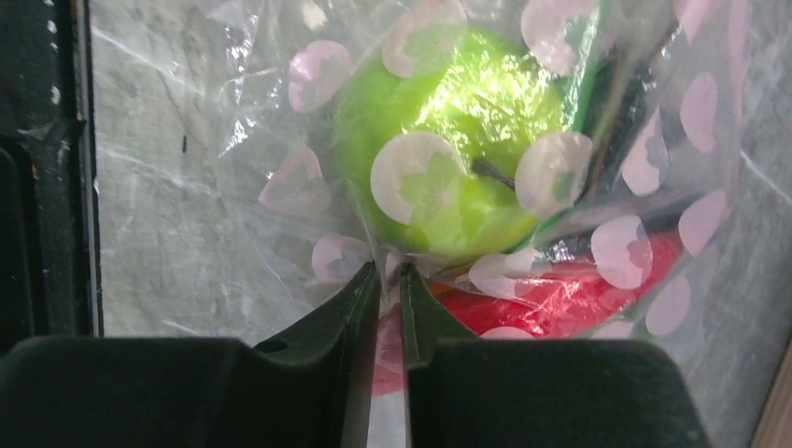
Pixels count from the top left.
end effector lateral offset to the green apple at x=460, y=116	Right: 2 cm
